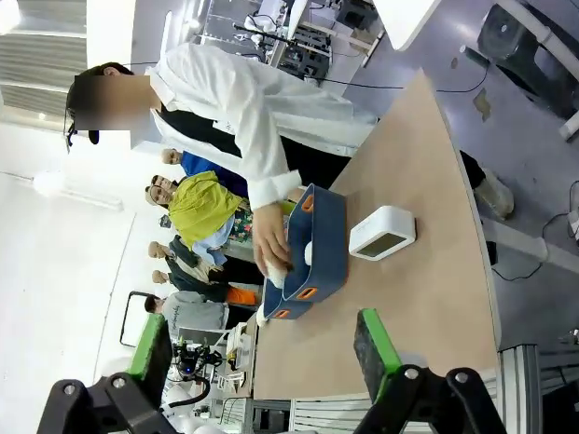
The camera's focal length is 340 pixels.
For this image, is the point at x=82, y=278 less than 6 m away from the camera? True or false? true
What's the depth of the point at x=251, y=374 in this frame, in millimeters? about 1997 mm
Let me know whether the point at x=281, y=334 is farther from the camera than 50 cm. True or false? true
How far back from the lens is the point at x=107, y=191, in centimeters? about 520.8 cm
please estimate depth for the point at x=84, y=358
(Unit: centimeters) about 400.4 cm
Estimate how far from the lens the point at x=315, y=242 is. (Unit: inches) about 29.4 in
